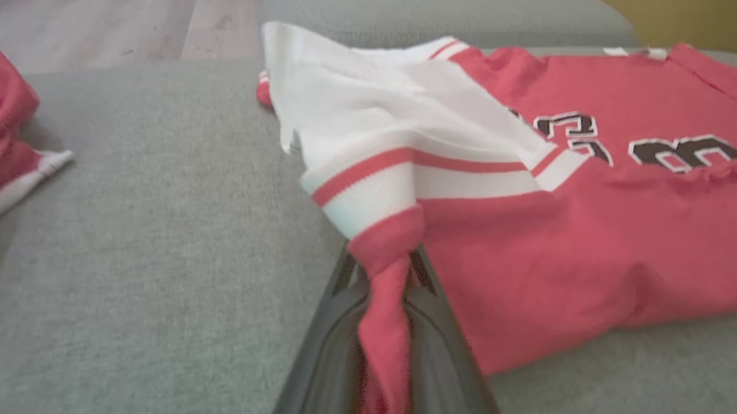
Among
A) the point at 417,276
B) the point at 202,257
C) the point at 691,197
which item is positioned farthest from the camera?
the point at 691,197

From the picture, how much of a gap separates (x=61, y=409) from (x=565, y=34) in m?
0.634

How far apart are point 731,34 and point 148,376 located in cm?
81.8

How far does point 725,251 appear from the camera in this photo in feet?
0.492

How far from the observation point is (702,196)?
17.7cm

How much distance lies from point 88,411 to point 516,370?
13.0 cm

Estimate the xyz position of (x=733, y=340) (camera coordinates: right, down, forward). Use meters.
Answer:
(0.139, 0.051, 0.135)

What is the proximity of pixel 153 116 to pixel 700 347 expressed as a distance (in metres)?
0.279

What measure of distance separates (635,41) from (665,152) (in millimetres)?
504

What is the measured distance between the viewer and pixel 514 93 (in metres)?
0.250

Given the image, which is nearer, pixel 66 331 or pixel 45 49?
pixel 66 331

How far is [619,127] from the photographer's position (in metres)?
0.227

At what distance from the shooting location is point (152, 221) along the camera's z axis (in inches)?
6.26

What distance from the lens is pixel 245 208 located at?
16.6cm

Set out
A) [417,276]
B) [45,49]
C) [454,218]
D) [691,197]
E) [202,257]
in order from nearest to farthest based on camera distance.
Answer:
[417,276], [454,218], [202,257], [691,197], [45,49]

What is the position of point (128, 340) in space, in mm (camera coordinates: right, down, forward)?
(-77, 43, 123)

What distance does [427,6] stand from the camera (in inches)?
19.63

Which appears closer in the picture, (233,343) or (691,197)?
(233,343)

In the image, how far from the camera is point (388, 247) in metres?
0.084

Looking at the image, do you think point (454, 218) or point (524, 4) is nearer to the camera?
point (454, 218)

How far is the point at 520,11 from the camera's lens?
52.3cm

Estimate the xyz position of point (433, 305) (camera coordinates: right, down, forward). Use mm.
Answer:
(13, 20, 75)

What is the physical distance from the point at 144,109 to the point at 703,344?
292 millimetres
